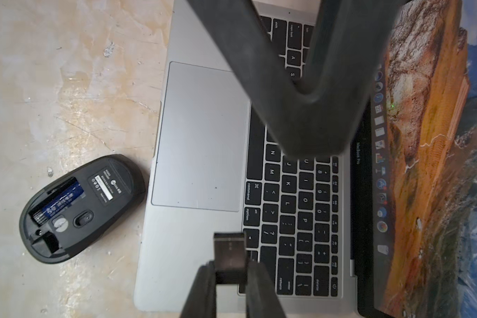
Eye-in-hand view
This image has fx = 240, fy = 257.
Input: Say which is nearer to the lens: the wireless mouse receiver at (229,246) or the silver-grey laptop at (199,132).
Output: It looks like the wireless mouse receiver is nearer.
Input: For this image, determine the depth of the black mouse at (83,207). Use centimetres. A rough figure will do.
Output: 19 cm.
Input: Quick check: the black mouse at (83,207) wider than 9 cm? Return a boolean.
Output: False
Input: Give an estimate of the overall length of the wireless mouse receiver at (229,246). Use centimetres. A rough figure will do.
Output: 2 cm.
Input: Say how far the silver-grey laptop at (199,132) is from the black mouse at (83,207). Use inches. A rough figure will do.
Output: Around 5 in, point to point.
